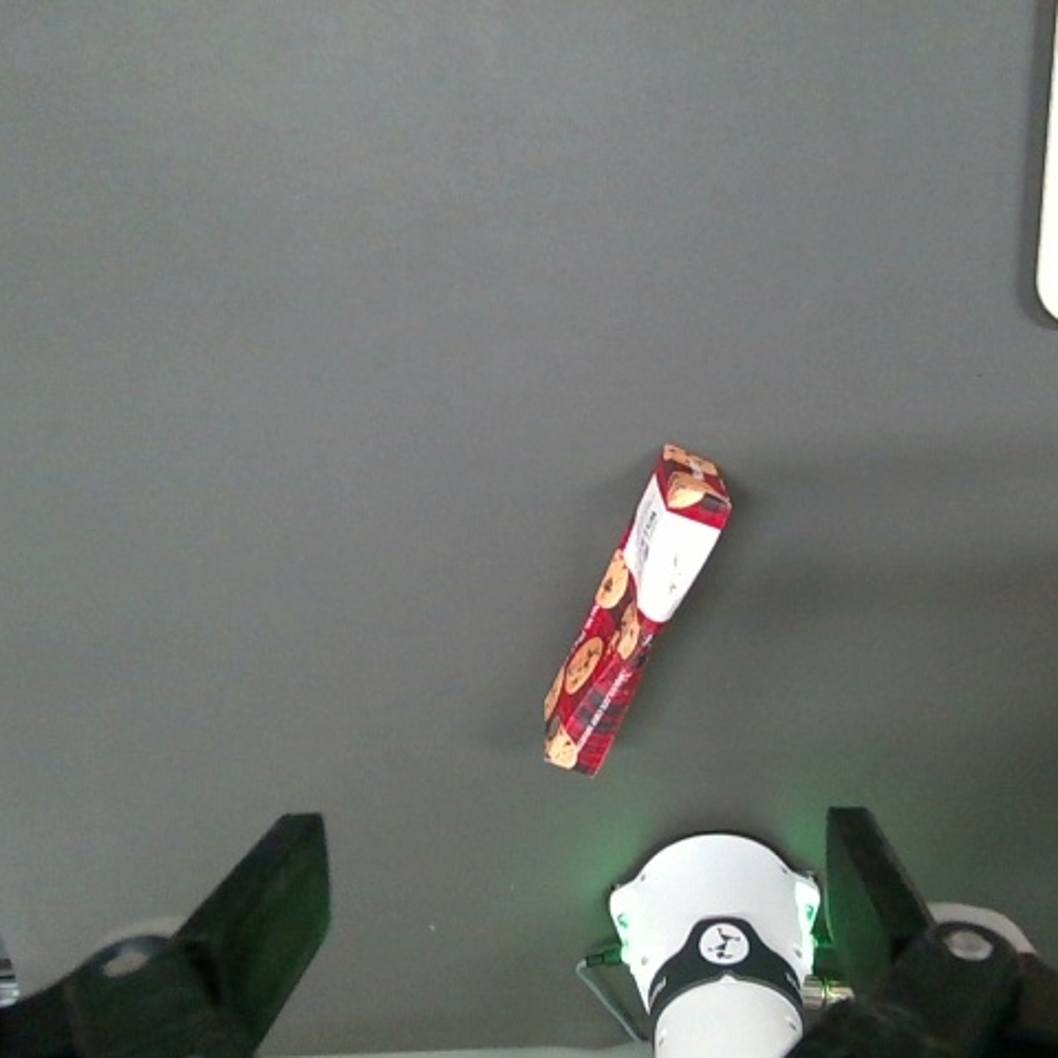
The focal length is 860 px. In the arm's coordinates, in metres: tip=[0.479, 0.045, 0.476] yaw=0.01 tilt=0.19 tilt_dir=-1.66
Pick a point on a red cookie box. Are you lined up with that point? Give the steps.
Red cookie box: pixel (638, 613)
Spot straight below the gripper: (625, 382)
Gap right in the image ≈ 0.010 m
Gap up in the image ≈ -0.139 m
Image right, in the arm's axes = (cos(yaw), sin(yaw)) = (cos(0.01), sin(0.01)) = (1.000, 0.010)
Image up, in the arm's axes = (-sin(yaw), cos(yaw)) = (-0.010, 1.000)
Move = gap right × image right + gap up × image up = 0.010 × (1.000, 0.010) + (-0.139) × (-0.010, 1.000) = (0.011, -0.139) m
New position = tip + move = (0.479, 0.045) + (0.011, -0.139) = (0.490, -0.094) m
Distance to move = √(0.011² + (-0.139)²) = 0.139 m
Lined up (within 0.02 m)? 0.139 ≥ 0.02, so no
